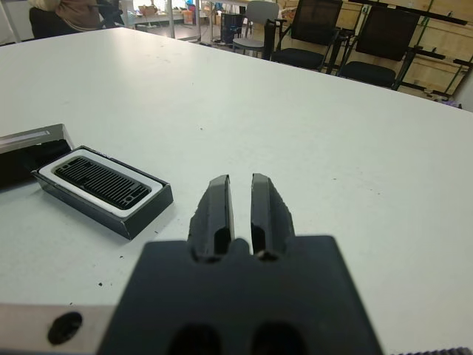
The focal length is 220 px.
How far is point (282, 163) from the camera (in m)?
0.26
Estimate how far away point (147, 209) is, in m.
0.17
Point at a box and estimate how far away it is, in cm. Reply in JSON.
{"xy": [128, 221], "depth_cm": 15.7}
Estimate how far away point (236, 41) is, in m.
2.43
